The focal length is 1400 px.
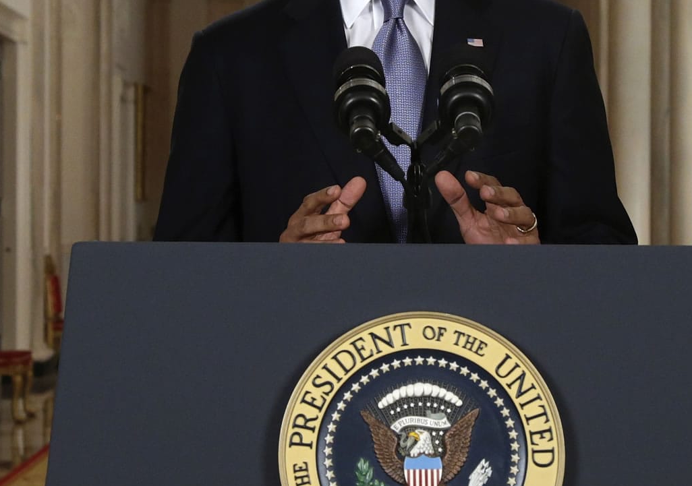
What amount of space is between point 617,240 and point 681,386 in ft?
2.08

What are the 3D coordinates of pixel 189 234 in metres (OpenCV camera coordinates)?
(-0.21, -0.01, 1.93)

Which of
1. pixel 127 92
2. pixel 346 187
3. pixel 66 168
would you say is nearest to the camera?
pixel 346 187

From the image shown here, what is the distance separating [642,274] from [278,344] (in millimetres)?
351

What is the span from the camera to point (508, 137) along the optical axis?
1.98 m

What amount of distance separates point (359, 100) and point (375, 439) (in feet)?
1.24

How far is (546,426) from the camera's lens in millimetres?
1307

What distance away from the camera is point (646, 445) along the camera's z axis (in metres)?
1.31

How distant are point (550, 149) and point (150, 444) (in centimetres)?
89

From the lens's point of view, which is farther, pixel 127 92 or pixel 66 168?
pixel 127 92

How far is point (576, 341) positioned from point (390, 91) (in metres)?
0.72

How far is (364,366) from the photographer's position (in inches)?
51.5

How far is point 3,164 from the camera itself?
1292 cm

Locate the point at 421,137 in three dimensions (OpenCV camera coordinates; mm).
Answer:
(87, -121, 1603)

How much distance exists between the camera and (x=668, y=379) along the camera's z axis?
1321mm

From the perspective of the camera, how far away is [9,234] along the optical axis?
1296 centimetres

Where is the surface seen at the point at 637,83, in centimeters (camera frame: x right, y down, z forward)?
(337, -184, 1609)

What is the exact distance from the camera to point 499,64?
2011mm

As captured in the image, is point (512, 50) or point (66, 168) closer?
point (512, 50)

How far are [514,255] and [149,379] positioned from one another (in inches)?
14.3

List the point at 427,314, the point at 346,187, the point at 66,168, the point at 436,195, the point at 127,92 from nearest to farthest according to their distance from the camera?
the point at 427,314
the point at 346,187
the point at 436,195
the point at 66,168
the point at 127,92

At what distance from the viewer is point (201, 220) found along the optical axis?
6.42 ft

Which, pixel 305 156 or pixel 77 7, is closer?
pixel 305 156
